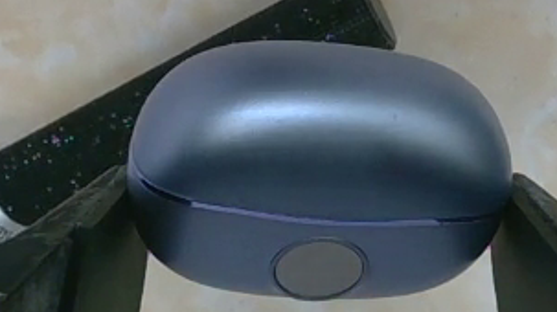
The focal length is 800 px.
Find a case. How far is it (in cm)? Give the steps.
Position in the image: (318, 156)
Endpoints: (127, 170), (510, 170)
Size in the image = 510 − 127 = 383 px
True size ≈ 5.9 cm
Distance = focal length × true size / size in the image = 800 × 5.9 / 383 = 12.3 cm
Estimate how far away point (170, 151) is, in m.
0.117
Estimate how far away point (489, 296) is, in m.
0.326
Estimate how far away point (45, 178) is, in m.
0.343
